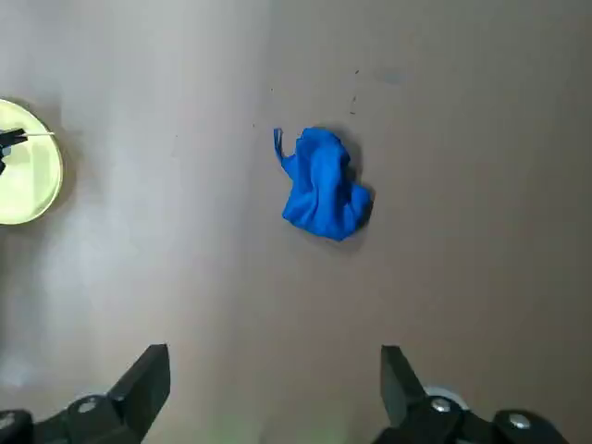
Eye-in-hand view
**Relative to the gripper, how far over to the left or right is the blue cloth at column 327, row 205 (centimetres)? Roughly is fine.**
5 cm right.

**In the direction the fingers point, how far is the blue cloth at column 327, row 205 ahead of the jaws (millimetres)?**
351 mm.

